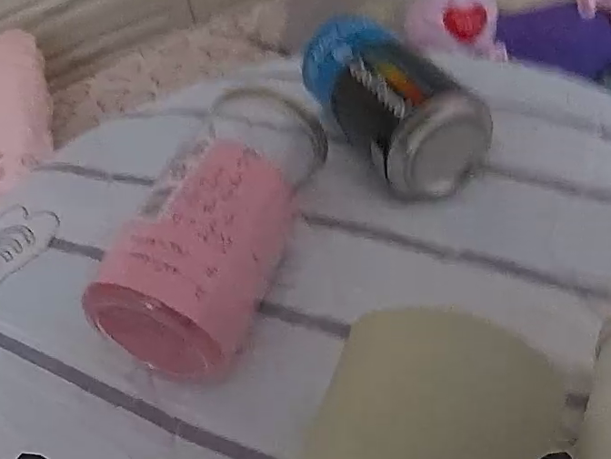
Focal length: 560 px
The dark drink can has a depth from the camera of 254 millimetres.
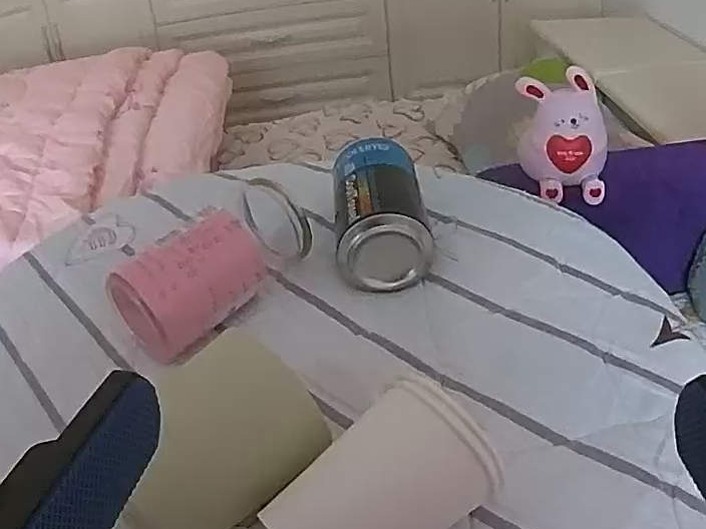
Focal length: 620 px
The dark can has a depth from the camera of 399 millimetres.
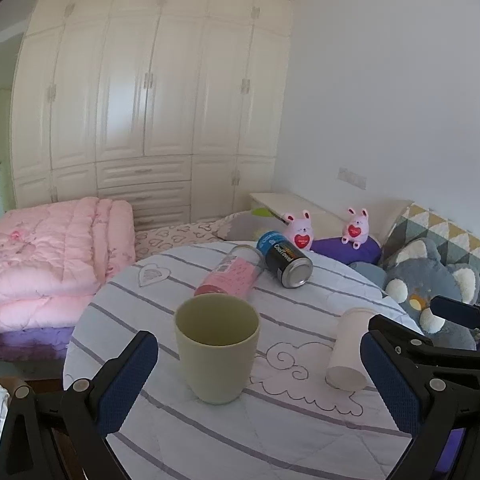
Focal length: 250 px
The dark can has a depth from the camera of 421 millimetres.
